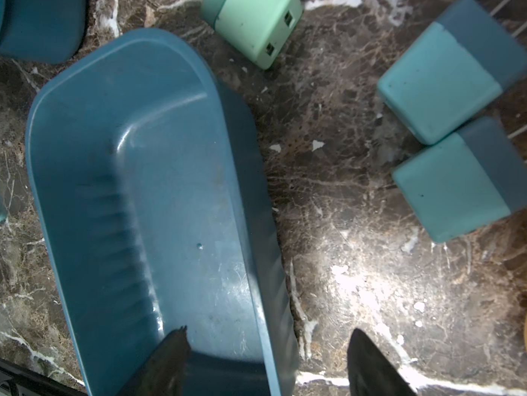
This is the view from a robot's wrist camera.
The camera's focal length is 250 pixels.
**Question:** up or down in the picture so the gripper points at the green plug seen at (251,8)
**Answer:** up

**Question:** How far is the green plug seen at (251,8) beyond where the jaws currently end, along the gripper axis? Roughly is fine.
**Answer:** 11 centimeters

